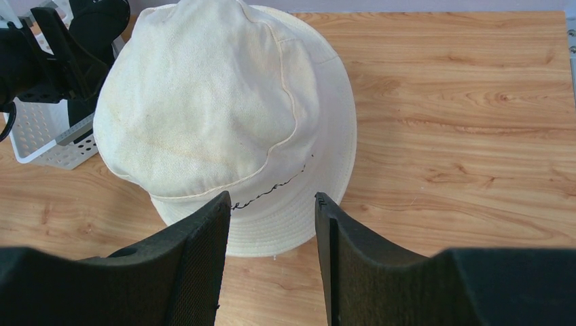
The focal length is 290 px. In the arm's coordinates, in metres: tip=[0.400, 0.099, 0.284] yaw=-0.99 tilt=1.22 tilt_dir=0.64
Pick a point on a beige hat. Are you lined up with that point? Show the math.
Beige hat: at (227, 112)
Spot straight below the gripper: (306, 234)
Offset right in the image ≈ -0.030 m
Offset up in the image ≈ 0.054 m
Image right, in the arm's axes = (cos(yaw), sin(yaw)) = (cos(-0.99), sin(-0.99)) = (0.549, -0.836)
Image up, in the arm's axes = (-sin(yaw), cos(yaw)) = (0.836, 0.549)
Move = offset right × image right + offset up × image up = -0.030 × (0.549, -0.836) + 0.054 × (0.836, 0.549) = (0.029, 0.055) m
Target = tip + move = (0.400, 0.099) + (0.029, 0.055) = (0.429, 0.154) m
Length of the move = √(0.029² + 0.055²) = 0.062 m
Lined up (within 0.02 m)? 0.062 ≥ 0.02, so no
